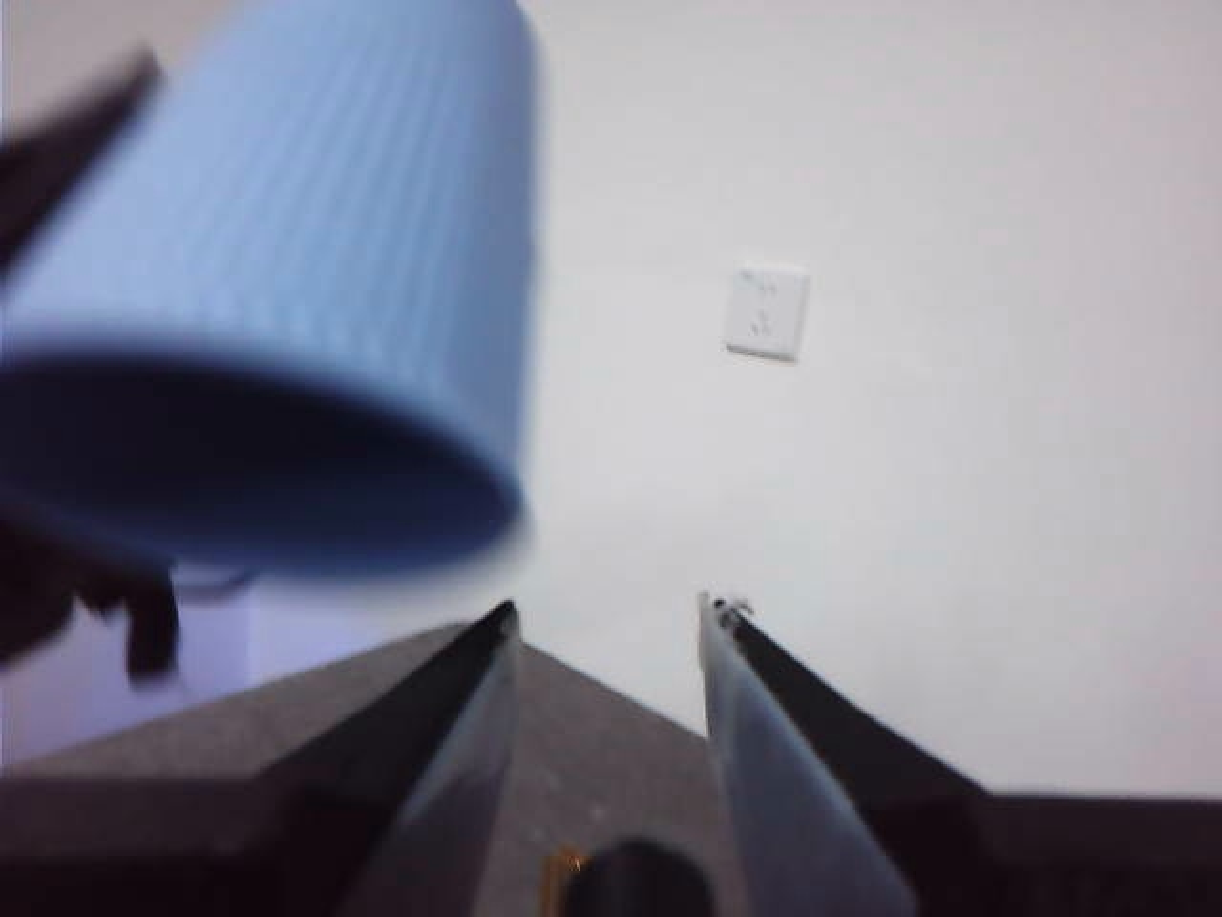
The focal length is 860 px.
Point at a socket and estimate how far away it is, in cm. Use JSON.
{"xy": [766, 312], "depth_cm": 89.4}
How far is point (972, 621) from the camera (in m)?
0.812
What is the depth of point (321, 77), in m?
0.120
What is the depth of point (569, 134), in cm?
100.3
